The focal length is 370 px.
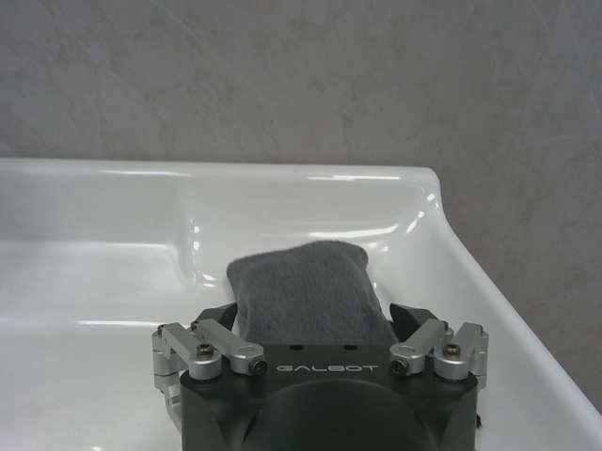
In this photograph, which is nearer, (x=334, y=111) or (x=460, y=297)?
(x=460, y=297)

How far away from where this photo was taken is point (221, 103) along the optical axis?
30.0 centimetres

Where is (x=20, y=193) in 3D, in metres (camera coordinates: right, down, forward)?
(-0.226, -0.029, 0.299)

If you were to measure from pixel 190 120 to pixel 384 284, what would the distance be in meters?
0.209

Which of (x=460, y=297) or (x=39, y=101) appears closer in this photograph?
(x=460, y=297)

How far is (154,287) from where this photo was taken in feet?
0.942

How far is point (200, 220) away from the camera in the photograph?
31.2cm

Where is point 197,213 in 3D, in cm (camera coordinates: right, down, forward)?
(-8.4, -1.2, 31.2)

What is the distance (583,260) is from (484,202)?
0.165 metres

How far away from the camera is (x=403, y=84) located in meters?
0.304

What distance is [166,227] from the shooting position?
0.316 meters

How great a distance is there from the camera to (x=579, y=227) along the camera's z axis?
400 millimetres

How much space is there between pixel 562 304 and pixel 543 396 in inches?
13.77

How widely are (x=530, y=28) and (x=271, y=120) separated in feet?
0.719

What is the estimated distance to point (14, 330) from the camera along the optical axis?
25.0cm

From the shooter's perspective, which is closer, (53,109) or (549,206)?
(53,109)

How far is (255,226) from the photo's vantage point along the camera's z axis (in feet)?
1.036
